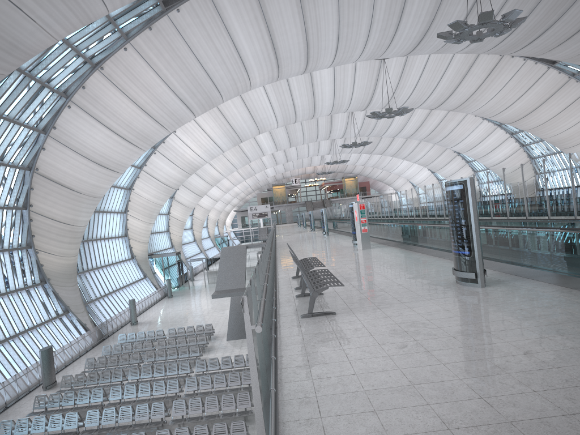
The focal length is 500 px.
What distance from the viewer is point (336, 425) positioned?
3.65 m

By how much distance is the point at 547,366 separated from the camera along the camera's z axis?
4.39 meters

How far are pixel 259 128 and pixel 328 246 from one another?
94.6ft

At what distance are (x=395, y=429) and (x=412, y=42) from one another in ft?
107

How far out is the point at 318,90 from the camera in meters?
46.0

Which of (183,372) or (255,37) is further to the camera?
(255,37)

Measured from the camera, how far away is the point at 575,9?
2937cm

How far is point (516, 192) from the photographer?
40.5ft

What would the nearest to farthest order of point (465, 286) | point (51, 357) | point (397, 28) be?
point (465, 286), point (51, 357), point (397, 28)

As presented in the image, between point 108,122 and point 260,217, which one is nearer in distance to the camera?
point 108,122

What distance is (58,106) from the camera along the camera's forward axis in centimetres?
2592

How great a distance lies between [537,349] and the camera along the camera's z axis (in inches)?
193

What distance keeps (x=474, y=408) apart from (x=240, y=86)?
30866mm

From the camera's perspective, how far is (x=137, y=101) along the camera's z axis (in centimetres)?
2834

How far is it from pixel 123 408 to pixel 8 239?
48.2ft

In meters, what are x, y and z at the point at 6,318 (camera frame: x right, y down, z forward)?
(-14.05, 5.01, 24.90)

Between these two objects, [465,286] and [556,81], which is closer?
[465,286]

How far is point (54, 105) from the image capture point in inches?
1017

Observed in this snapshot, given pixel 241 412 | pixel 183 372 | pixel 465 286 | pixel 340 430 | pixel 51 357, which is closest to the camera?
pixel 340 430

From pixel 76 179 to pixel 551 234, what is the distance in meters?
27.5

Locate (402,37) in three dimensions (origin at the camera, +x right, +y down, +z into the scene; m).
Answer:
(7.06, -11.33, 31.54)

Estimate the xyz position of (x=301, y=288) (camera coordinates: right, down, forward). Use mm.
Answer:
(233, 1503, 10619)

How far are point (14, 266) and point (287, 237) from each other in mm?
19570
